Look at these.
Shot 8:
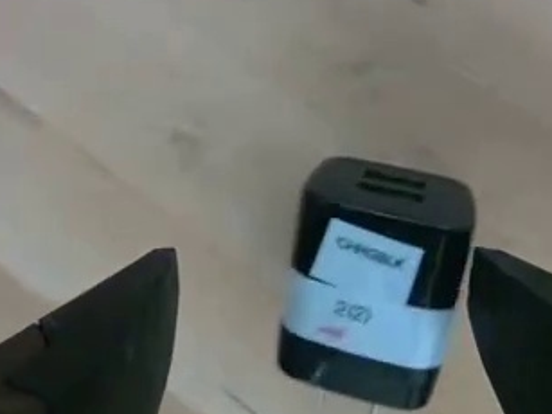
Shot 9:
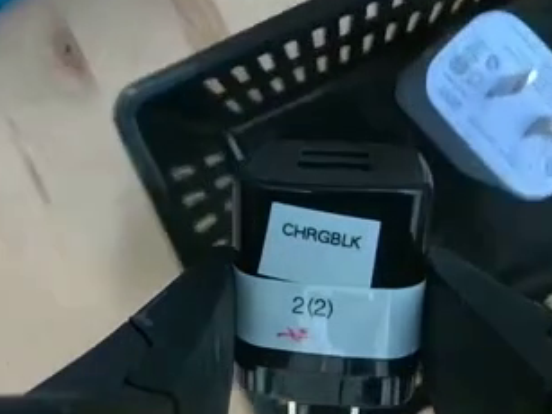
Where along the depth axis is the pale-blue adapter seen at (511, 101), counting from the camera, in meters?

approximately 0.136 metres

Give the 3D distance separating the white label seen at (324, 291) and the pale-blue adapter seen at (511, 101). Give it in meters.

approximately 0.076 metres

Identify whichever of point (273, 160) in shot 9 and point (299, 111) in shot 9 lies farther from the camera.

point (299, 111) in shot 9

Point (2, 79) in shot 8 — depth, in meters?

approximately 0.149 metres

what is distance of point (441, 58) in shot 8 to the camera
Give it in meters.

approximately 0.120 metres

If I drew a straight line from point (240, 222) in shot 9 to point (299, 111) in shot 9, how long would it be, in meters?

approximately 0.092 metres

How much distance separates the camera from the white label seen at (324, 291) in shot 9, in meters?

approximately 0.090 metres

